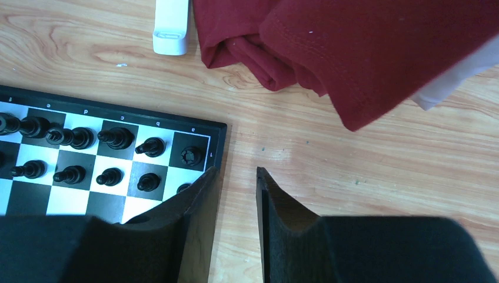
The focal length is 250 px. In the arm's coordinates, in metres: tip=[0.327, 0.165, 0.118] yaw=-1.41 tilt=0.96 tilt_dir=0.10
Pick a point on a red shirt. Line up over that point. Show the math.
Red shirt: pixel (365, 53)
Where the gripper would land: (232, 168)
Gap right in the image ≈ 0.056 m
Gap up in the image ≈ 0.056 m
Image right, in the arm's axes = (cos(yaw), sin(yaw)) = (cos(-1.41), sin(-1.41)) = (0.160, -0.987)
Image up, in the arm's axes = (-sin(yaw), cos(yaw)) = (0.987, 0.160)
Move = gap right * image right + gap up * image up = 0.056 * (0.160, -0.987) + 0.056 * (0.987, 0.160) = (0.064, -0.046) m
New position = tip + move = (0.327, 0.165) + (0.064, -0.046) = (0.391, 0.119) m
Length of the move = sqrt(0.064^2 + (-0.046)^2) = 0.079 m
Already lined up (within 0.02 m)? 0.079 >= 0.02, so no
